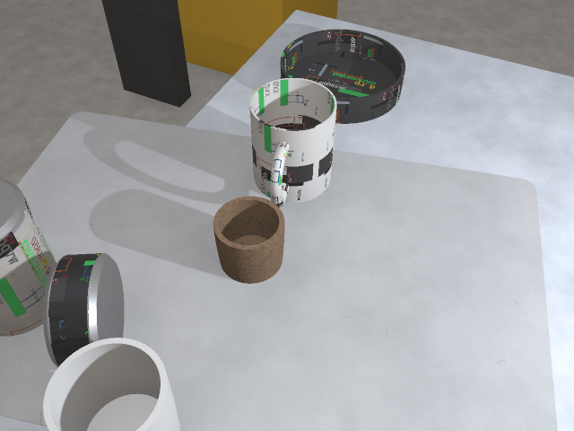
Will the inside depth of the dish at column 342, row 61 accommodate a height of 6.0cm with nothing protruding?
nope
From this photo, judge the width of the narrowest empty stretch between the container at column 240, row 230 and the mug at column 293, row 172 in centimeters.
approx. 0.6cm
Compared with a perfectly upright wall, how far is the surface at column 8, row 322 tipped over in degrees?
approx. 0°
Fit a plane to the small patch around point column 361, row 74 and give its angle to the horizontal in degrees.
approx. 0°
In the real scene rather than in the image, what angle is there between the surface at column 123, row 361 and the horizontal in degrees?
approx. 89°
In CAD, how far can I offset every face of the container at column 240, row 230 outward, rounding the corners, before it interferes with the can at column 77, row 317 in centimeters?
approx. 8.0cm
